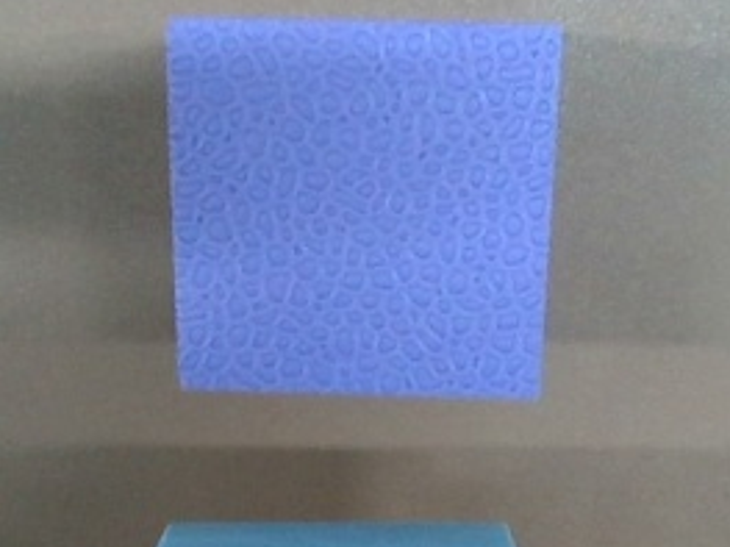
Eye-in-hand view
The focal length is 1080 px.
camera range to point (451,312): 6.6in.
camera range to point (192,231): 6.6in.
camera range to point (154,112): 8.8in.
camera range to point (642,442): 9.1in.
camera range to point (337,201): 6.5in.
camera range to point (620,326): 8.9in.
